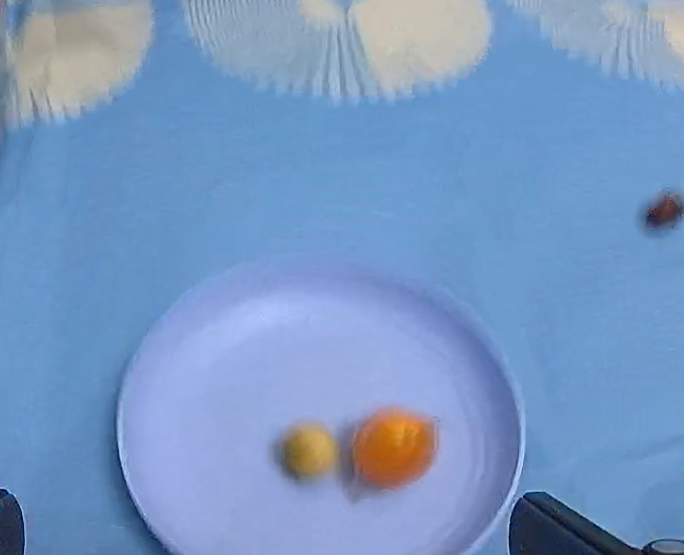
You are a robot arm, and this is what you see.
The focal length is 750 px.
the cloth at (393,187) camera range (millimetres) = 508
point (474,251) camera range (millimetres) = 470
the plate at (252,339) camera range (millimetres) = 404
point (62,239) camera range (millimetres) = 460
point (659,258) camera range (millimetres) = 471
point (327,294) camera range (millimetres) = 421
